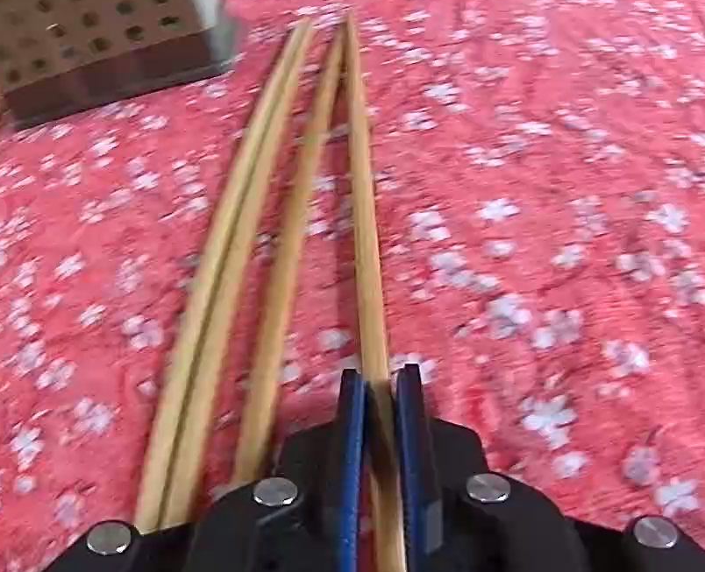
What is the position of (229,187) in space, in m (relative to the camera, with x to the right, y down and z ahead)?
(-0.043, -0.034, 0.183)

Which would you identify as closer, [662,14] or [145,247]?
[145,247]

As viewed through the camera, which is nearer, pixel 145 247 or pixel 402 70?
pixel 145 247

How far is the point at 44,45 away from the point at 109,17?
0.039m

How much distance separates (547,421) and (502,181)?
0.271 feet

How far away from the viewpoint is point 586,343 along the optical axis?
0.133 meters

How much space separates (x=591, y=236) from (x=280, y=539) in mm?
125

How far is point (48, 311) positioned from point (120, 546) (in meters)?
0.126

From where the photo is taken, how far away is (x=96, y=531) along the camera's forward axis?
7.0 cm

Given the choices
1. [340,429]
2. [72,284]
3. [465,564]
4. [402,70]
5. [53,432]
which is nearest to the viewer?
[465,564]

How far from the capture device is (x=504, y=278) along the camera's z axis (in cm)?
14.9

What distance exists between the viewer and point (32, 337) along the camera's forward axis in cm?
16.2

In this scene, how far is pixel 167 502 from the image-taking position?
0.123 metres

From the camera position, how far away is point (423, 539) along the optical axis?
7.3cm

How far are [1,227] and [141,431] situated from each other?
12.9 cm

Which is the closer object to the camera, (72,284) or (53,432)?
(53,432)

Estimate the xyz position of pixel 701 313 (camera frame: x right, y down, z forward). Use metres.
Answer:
(0.098, 0.009, 0.131)

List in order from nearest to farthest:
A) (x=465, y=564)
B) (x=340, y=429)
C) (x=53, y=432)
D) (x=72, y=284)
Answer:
(x=465, y=564) < (x=340, y=429) < (x=53, y=432) < (x=72, y=284)

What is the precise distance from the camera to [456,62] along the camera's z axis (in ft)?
0.706

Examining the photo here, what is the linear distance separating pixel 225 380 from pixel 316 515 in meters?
0.071

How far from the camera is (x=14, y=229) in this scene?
197 mm

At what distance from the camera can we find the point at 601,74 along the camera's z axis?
199mm

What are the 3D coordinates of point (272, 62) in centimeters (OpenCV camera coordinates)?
(-3.8, -10.3, 23.4)
